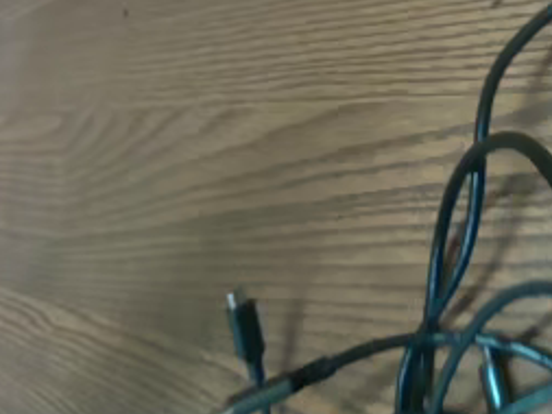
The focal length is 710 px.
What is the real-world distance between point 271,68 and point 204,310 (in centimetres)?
12.3

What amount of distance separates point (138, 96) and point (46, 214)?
0.12 meters

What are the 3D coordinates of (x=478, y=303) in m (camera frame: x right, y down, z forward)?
(0.072, 0.034, 0.242)

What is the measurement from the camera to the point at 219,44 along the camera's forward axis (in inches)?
15.42

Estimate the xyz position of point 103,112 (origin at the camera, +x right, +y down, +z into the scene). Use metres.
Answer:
(-0.103, -0.058, 0.471)

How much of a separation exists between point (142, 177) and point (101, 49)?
0.371 ft

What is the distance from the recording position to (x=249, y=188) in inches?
13.79

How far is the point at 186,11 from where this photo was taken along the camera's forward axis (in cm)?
42.2

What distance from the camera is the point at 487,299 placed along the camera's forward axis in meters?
0.24

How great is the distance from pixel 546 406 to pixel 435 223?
81 mm

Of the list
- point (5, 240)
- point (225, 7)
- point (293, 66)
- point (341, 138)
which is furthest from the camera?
point (5, 240)

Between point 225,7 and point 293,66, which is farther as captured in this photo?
point 225,7

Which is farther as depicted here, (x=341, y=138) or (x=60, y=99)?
(x=60, y=99)

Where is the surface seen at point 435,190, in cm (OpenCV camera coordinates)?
(6.1, -0.6, 26.7)

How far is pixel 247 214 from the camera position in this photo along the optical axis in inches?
13.64

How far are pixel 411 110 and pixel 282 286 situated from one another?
97mm

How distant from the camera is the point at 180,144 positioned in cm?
40.0

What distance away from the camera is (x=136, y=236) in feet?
1.37

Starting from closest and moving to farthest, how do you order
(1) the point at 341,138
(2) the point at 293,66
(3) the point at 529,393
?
(3) the point at 529,393 → (1) the point at 341,138 → (2) the point at 293,66

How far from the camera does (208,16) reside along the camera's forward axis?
40.4 centimetres

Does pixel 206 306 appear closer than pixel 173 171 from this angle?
Yes

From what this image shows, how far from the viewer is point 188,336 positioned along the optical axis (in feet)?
1.20

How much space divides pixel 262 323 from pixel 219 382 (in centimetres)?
4.0
